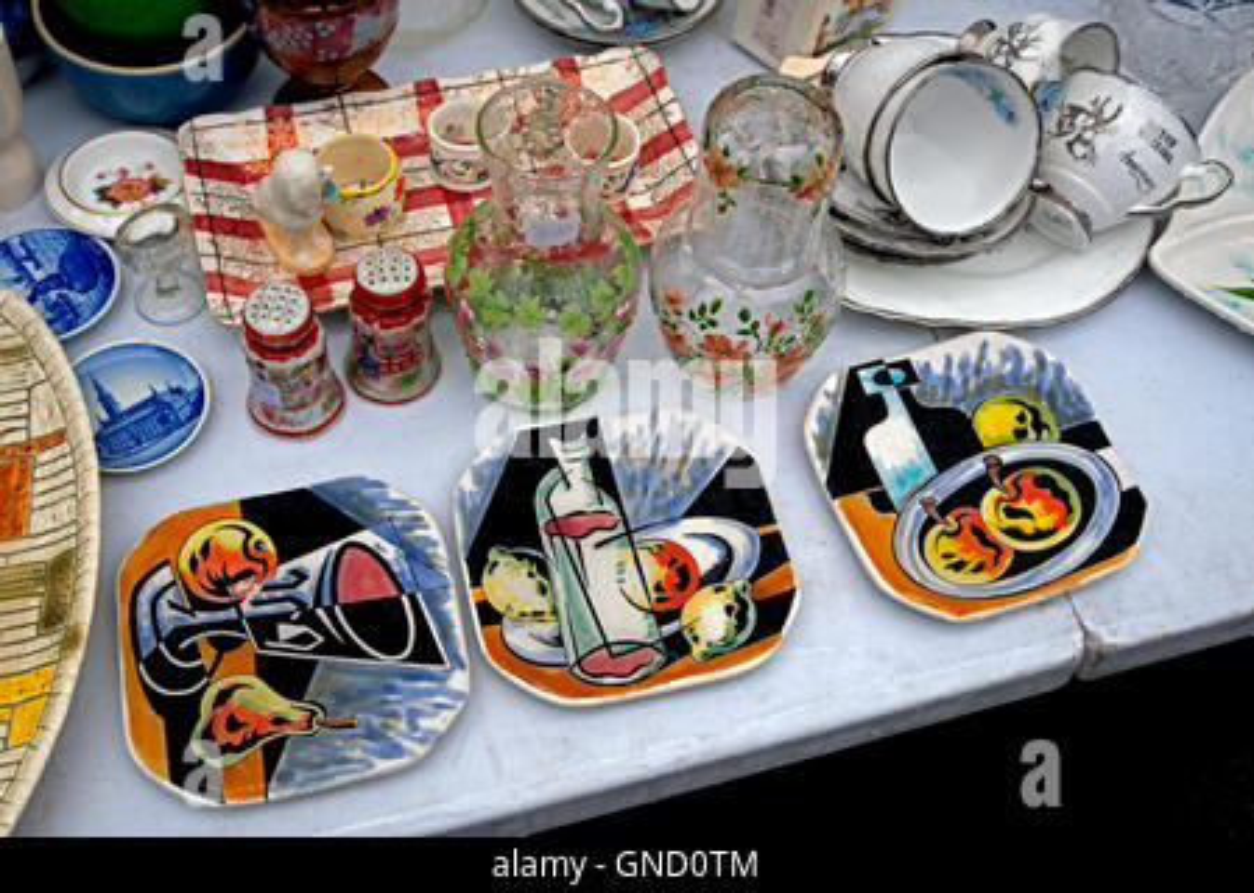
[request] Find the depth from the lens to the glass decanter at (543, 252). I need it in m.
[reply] approximately 0.949 metres
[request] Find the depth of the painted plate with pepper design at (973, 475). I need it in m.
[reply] approximately 0.976 metres
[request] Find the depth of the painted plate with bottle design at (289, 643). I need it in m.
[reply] approximately 0.898 metres
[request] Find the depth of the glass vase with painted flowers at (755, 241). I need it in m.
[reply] approximately 0.974 metres
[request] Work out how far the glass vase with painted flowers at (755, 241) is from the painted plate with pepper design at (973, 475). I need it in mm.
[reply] approximately 178 millimetres
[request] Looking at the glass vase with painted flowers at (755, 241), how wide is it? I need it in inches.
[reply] approximately 3.9 inches
